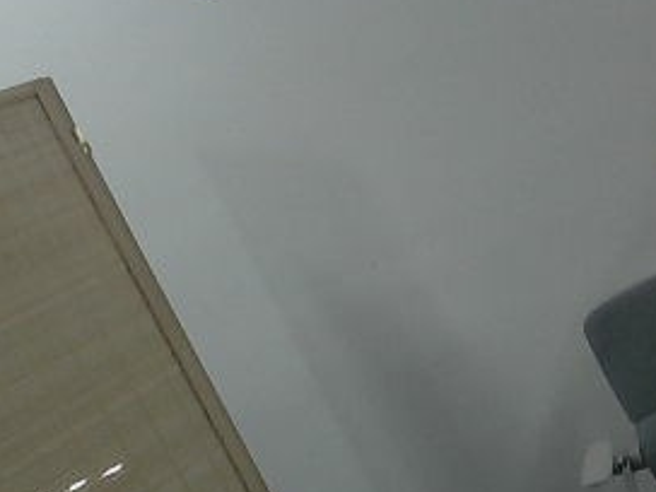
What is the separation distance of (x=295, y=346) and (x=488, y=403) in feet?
1.586

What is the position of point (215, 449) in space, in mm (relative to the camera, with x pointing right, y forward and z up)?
(-170, 1674, -308)

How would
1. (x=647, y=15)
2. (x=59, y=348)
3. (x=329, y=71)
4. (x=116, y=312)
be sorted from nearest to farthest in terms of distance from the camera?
(x=59, y=348) → (x=116, y=312) → (x=647, y=15) → (x=329, y=71)

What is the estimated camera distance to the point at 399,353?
8.729ft

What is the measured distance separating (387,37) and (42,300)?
121.7 cm

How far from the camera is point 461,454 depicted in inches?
104.75

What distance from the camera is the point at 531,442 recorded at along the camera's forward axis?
2.600 meters

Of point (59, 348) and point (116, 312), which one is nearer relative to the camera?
point (59, 348)

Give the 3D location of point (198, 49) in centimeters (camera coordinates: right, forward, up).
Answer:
(-30.2, 264.7, 45.6)

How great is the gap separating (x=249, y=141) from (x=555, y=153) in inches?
27.67

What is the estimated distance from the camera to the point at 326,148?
2613 millimetres

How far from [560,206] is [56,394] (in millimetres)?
1338

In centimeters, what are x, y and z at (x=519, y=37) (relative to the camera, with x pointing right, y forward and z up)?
(40.2, 244.1, 43.7)

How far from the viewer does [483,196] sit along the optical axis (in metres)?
2.529

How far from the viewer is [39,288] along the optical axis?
1574mm

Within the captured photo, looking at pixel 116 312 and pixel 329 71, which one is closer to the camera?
pixel 116 312

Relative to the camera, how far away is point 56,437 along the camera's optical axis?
1.475 metres

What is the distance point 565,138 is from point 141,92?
3.265 feet

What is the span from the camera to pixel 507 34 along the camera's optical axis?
8.026 ft

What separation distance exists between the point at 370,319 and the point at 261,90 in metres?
0.592

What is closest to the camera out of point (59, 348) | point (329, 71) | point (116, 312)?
point (59, 348)

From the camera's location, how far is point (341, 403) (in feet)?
8.950
